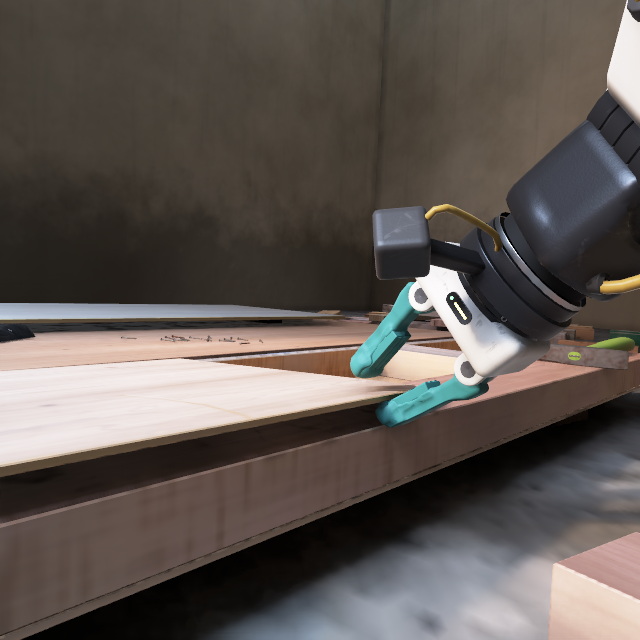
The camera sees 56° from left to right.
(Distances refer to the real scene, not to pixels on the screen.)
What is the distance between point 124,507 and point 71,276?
7.915 ft

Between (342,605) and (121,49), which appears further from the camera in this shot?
(121,49)

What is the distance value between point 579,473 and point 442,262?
37.7cm

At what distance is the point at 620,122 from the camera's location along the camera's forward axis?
0.832 ft

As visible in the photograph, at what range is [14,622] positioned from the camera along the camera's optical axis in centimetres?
20.0

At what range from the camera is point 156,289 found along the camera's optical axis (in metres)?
2.745

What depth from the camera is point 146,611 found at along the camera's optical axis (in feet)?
0.966

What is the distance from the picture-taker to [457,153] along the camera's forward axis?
355.8 cm

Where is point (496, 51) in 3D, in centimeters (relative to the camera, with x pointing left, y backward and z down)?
(-100.0, -338.9, -152.1)

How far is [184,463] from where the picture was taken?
26.7 cm

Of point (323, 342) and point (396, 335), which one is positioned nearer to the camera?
point (396, 335)

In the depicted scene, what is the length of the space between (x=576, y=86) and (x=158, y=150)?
2148 millimetres

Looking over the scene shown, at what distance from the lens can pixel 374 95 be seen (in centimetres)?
386.5

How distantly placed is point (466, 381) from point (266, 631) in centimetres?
16.0

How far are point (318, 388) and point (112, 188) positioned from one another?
241.0 centimetres

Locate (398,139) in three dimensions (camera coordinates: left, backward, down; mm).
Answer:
(-502, -3828, -1155)

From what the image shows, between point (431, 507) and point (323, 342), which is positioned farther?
point (323, 342)

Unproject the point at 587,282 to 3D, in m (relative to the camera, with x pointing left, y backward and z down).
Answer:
(-0.123, -0.274, -0.017)

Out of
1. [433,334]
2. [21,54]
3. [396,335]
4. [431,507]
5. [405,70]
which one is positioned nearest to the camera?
[396,335]

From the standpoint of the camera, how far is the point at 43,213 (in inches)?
91.86

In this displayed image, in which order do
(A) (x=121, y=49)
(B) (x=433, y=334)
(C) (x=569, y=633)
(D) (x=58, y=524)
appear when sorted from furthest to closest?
(A) (x=121, y=49) > (B) (x=433, y=334) > (C) (x=569, y=633) > (D) (x=58, y=524)

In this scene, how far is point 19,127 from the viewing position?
2.242 metres

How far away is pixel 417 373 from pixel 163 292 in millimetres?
2189
